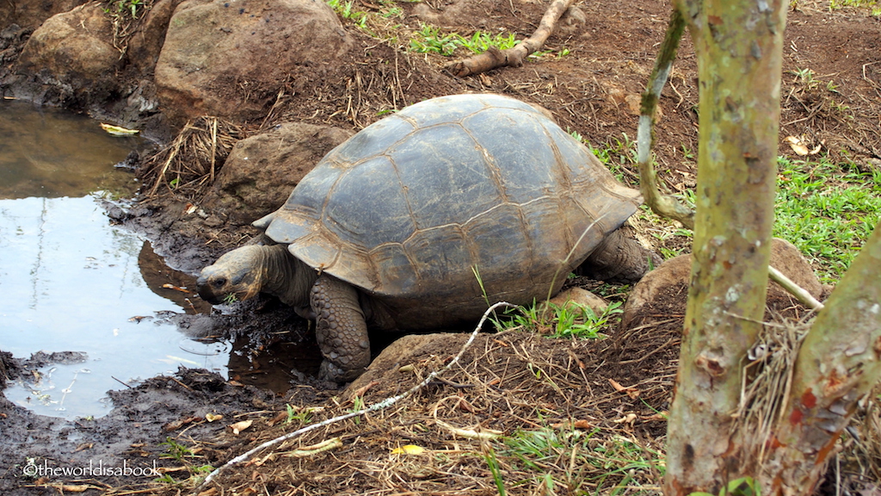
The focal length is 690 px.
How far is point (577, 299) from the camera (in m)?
4.145
